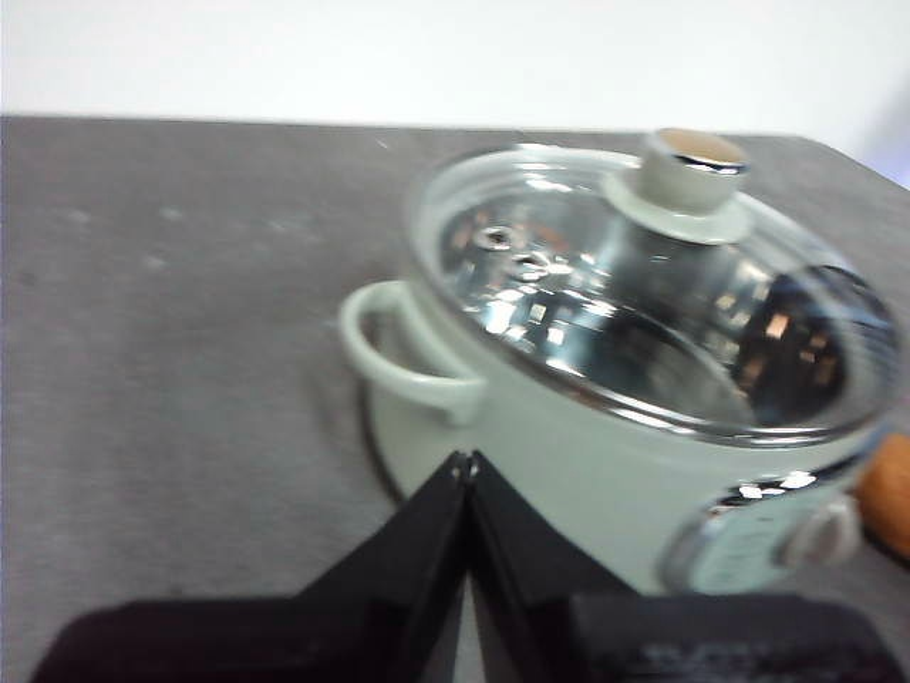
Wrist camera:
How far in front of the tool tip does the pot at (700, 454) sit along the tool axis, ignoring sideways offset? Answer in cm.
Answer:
8.3
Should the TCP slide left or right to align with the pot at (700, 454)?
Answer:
right
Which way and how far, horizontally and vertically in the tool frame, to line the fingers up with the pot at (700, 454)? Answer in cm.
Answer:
right by 8.2 and down by 4.4
